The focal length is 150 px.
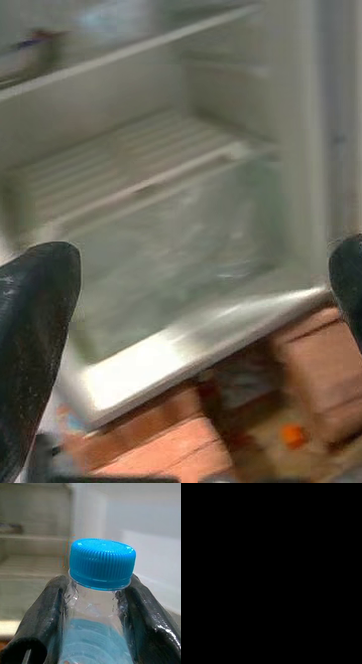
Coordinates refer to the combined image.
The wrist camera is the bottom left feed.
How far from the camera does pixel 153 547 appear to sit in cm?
31.8

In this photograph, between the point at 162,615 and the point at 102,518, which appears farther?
the point at 102,518

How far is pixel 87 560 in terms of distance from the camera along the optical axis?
0.065 metres

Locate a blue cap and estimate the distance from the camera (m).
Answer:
[102, 563], 0.063 m

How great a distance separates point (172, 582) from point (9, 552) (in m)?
0.809

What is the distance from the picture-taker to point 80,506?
1.109 feet

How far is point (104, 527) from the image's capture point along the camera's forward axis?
14.96 inches

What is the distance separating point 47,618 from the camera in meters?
0.058

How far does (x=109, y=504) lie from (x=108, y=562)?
0.338 meters

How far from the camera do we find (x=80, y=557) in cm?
6.7

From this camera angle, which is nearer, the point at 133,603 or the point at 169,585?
the point at 133,603

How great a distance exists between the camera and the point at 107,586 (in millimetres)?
67

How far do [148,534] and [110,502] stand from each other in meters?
0.118

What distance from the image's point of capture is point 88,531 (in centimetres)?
36.6

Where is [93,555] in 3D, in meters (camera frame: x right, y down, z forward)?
(0.001, -0.008, 0.063)

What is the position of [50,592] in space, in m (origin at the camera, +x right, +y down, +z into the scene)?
(-0.018, 0.009, 0.069)

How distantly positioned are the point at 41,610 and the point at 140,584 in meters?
0.049
